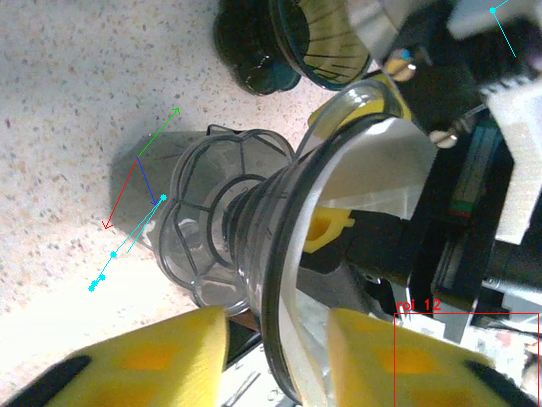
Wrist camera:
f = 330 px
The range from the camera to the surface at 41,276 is twenty centimetres.
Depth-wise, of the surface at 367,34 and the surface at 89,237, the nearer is the surface at 367,34.
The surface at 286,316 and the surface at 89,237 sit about eighteen centimetres from each other.
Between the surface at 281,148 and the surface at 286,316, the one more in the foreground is the surface at 286,316.
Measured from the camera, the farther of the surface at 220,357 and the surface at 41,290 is the surface at 41,290.
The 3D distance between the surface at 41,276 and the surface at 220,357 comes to seventeen centimetres.
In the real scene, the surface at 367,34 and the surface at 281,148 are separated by eleven centimetres, point to point.
